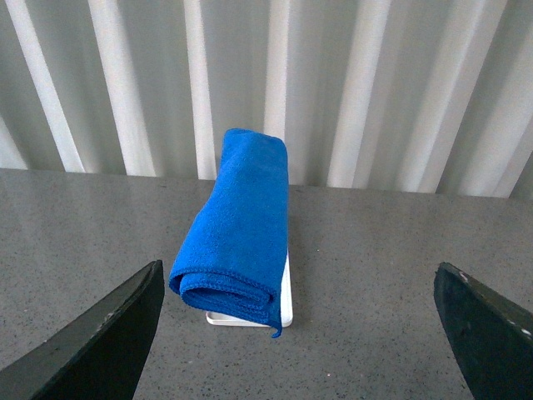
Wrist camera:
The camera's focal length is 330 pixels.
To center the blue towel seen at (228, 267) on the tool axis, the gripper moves 4.1 centimeters left and 12.3 centimeters down.
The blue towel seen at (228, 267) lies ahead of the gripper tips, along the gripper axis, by 14.7 centimeters.
